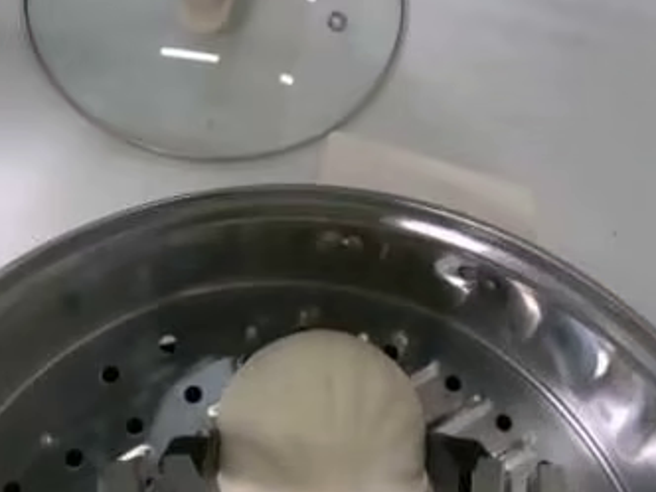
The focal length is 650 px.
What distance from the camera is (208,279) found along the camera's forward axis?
24.4 cm

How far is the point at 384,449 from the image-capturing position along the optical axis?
0.224 meters

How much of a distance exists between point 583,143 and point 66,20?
386mm

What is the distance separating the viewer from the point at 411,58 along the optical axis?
1.614 feet

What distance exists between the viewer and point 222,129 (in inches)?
17.76

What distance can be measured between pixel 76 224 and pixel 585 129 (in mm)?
365

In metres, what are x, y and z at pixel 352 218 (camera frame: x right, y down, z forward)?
(0.008, -0.009, 0.219)

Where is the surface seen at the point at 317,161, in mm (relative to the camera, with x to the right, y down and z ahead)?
(-8, -58, 453)

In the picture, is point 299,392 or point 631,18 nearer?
point 299,392

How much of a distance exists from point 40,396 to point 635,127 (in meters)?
0.443

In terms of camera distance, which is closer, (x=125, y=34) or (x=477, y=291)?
(x=477, y=291)

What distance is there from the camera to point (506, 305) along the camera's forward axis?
0.758 feet

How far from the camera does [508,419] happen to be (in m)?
0.257

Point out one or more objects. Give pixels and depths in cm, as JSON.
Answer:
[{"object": "pot", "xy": [48, 352], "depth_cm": 23.0}, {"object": "perforated floor", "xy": [601, 402], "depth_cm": 23.0}, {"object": "white card", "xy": [421, 180], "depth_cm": 45.2}]

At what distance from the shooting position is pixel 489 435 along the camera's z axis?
25.1 centimetres

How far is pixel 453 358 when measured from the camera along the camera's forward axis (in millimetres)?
259

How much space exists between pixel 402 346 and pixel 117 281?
0.377ft

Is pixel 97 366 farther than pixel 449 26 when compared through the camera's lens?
No
